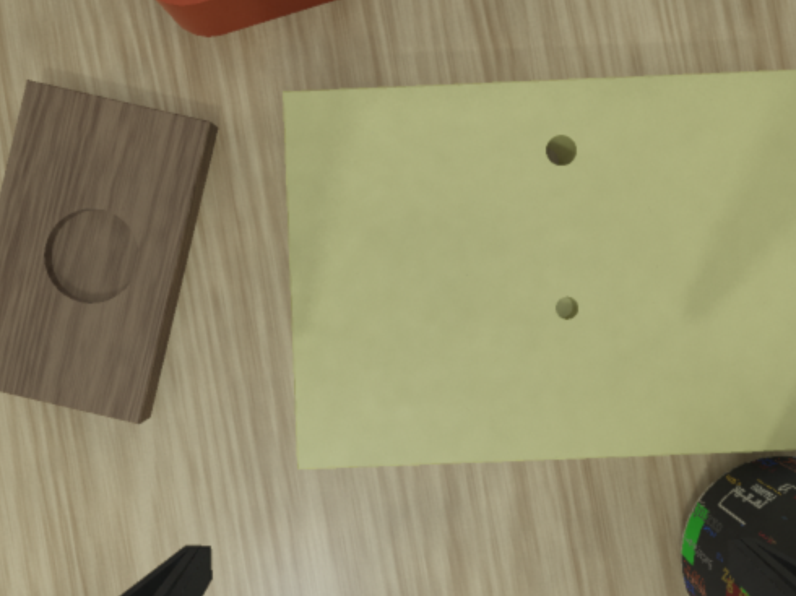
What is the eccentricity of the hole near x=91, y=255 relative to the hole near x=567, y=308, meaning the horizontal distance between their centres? 0.15 metres.
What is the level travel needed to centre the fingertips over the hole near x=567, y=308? 0.06 metres.
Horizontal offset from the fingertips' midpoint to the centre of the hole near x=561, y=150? 0.10 metres.
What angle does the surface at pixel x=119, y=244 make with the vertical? 90°.
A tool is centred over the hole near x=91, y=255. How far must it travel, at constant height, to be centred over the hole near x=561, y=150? 0.15 metres.
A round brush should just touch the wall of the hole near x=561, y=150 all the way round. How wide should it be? 0.01 metres.
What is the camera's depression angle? 87°.
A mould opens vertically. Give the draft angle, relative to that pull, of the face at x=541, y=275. 90°.
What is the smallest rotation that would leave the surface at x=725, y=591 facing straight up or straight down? 90°.
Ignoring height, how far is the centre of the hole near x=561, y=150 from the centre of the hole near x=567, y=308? 0.05 metres.
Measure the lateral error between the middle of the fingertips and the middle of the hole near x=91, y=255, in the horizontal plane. 0.13 metres.
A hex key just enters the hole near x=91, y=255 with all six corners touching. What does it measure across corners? 0.03 metres.
